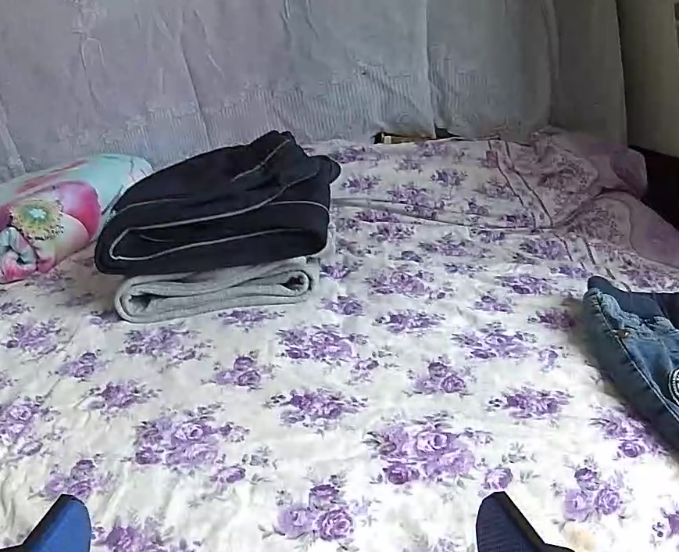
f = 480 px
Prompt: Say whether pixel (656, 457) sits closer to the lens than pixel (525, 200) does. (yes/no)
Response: Yes.

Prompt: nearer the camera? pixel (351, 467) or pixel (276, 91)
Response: Pixel (351, 467).

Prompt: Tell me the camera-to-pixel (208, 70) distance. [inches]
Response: 34.9 in.

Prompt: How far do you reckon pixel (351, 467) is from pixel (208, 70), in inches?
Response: 33.7 in.

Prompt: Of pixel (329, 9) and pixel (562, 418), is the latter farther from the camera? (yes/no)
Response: No.

